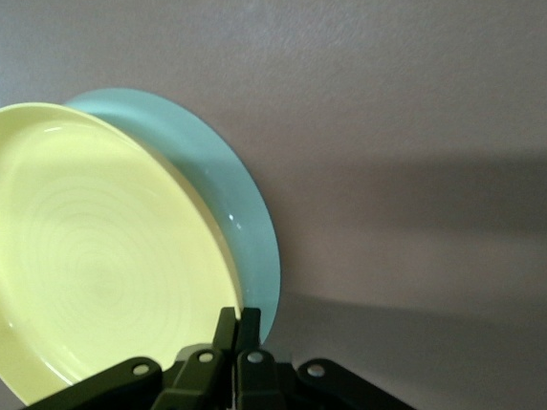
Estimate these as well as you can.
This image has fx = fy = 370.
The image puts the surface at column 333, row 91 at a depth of 15.0cm.
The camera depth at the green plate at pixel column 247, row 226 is 17.4cm.
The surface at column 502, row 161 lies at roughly 13.6cm from the camera.
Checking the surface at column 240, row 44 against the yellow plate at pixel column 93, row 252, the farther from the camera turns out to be the yellow plate at pixel column 93, row 252.
